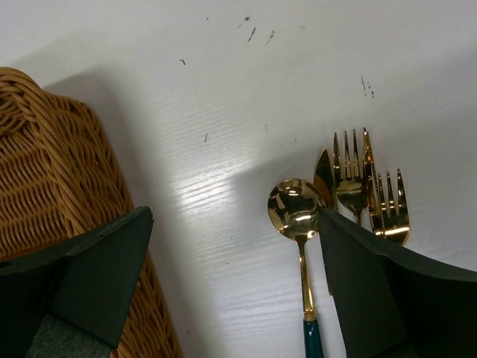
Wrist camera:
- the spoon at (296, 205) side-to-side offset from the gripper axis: Right: 0.040 m
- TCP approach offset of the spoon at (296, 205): 0.029 m
